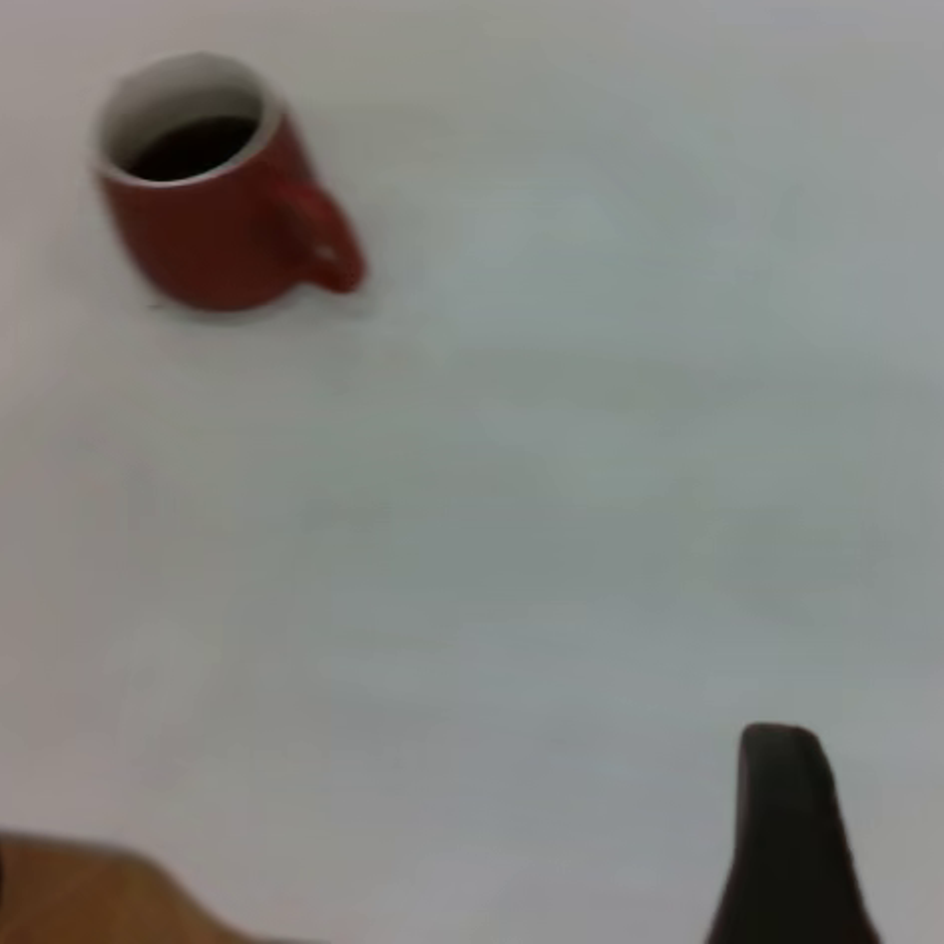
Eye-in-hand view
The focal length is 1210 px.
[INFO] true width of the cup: 4 inches
